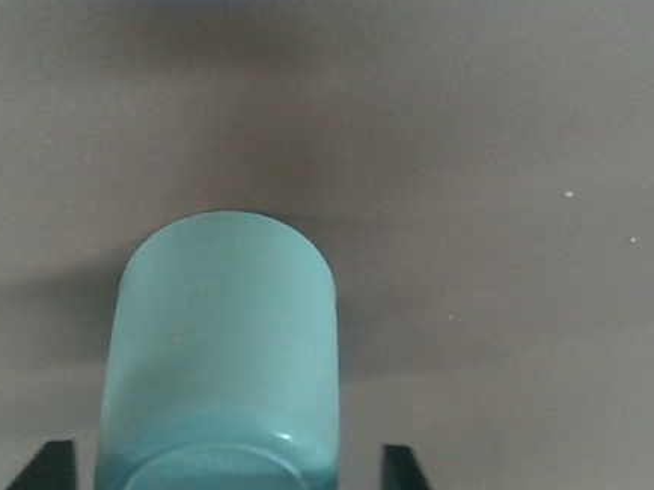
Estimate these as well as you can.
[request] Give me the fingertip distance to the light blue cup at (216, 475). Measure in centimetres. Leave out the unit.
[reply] 3.9
